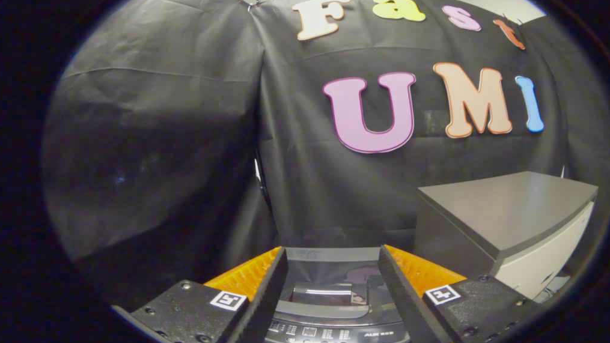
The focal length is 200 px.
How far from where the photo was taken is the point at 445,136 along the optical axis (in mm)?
305

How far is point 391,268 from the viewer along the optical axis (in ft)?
0.34

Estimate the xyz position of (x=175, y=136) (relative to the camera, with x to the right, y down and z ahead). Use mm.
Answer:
(-243, -72, 303)

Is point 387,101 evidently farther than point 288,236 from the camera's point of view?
No

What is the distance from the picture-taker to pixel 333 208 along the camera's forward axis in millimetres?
403

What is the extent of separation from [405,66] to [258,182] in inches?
16.11

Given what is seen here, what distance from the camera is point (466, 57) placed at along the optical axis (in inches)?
9.60

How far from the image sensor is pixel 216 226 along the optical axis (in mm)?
367

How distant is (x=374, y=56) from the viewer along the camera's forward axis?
0.30 meters

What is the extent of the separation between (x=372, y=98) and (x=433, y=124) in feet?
0.43

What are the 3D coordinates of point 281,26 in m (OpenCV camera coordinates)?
(-0.072, -0.377, 0.330)

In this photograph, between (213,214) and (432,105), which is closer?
(432,105)

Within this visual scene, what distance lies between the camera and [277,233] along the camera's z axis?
1.380 ft

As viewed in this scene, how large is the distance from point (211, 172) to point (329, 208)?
258 millimetres

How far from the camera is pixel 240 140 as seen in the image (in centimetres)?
39.5

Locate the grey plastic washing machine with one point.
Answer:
(329, 337)

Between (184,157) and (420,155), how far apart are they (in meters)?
0.45
